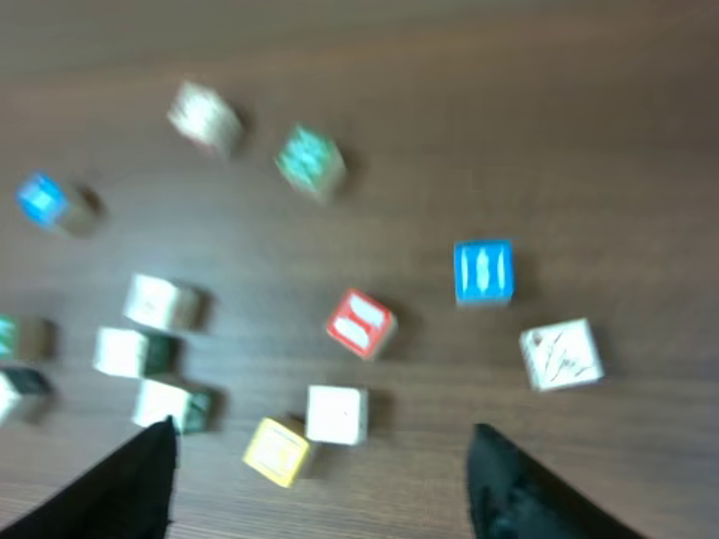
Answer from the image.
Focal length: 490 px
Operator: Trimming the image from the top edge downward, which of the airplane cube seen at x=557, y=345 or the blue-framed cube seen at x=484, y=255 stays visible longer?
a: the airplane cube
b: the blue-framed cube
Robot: a
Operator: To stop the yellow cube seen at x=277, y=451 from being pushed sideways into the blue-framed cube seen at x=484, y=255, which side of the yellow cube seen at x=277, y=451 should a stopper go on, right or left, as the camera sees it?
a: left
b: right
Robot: b
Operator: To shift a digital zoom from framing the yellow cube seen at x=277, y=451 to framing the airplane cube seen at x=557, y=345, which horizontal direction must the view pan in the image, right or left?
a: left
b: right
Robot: b
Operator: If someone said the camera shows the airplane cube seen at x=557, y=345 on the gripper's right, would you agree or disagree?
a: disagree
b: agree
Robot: b
